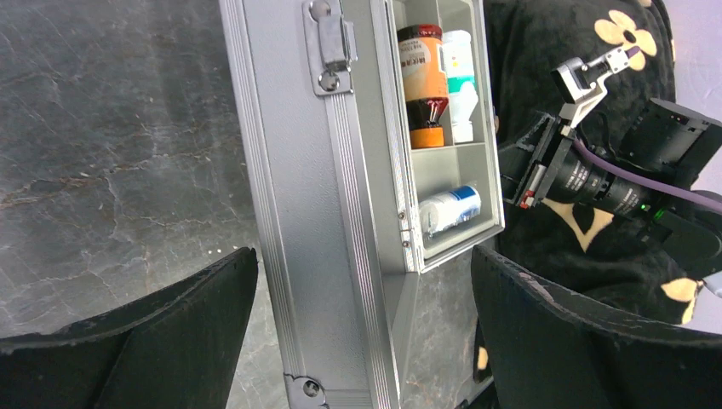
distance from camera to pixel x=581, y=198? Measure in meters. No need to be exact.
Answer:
0.39 m.
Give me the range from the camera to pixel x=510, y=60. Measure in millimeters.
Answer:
598 mm.
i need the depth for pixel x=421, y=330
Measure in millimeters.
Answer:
484 mm.
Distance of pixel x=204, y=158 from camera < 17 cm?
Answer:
No.
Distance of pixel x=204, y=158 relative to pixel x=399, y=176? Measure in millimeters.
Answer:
151 mm.
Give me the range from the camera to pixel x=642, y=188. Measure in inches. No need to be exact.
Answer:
14 in.
